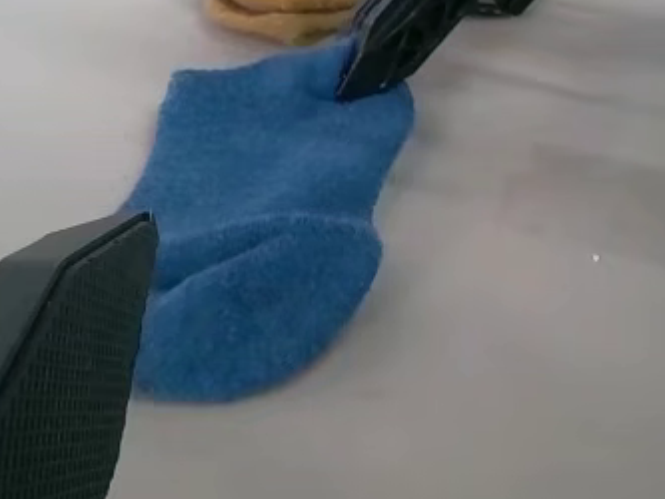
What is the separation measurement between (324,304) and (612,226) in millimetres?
102

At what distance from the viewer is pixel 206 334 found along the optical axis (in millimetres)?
196

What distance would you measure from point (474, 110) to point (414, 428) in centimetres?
15.1

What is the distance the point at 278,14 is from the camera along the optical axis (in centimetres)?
34.6

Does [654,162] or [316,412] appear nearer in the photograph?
[316,412]

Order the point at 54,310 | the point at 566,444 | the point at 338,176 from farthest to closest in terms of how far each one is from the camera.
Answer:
1. the point at 338,176
2. the point at 566,444
3. the point at 54,310

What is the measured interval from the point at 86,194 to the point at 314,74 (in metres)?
0.10

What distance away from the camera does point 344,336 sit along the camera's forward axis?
8.13 inches

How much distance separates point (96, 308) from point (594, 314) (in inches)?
6.46

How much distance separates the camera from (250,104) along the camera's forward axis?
0.29 m

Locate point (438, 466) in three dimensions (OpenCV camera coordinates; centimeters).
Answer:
(2.4, 4.8, 17.7)

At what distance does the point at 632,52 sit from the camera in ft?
1.12

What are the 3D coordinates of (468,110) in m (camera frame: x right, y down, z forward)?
(0.053, -0.054, 0.297)

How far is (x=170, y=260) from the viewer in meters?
0.22

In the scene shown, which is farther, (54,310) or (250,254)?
(250,254)

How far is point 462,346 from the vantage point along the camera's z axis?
0.20 metres

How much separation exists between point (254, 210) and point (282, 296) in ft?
0.13

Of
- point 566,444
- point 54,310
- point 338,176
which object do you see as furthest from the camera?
point 338,176

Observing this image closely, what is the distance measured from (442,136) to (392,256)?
7.1cm

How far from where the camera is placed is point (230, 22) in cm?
34.5

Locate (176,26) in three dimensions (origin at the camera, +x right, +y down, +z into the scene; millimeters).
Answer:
(-71, -102, 351)

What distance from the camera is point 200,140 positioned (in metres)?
0.27

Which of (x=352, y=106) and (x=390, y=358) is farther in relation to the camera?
(x=352, y=106)
